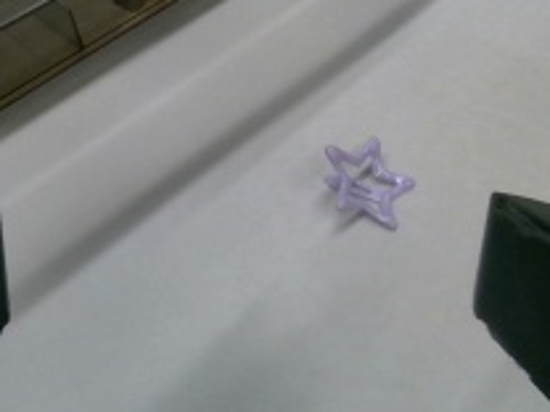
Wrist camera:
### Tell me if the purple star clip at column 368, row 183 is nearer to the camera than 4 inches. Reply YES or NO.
NO

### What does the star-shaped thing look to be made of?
It looks like shiny plastic or coated metal.

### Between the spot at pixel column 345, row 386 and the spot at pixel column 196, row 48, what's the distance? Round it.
approximately 6 inches

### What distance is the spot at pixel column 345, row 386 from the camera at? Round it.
approximately 6 inches

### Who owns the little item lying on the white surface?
The photo can't tell me who owns it.

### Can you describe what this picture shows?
A small light purple star-shaped clip lies on a white surface with a raised ledge, with dark gripper fingers at the left and right edges and part of a brownish area with a thin bar in the top left corner.

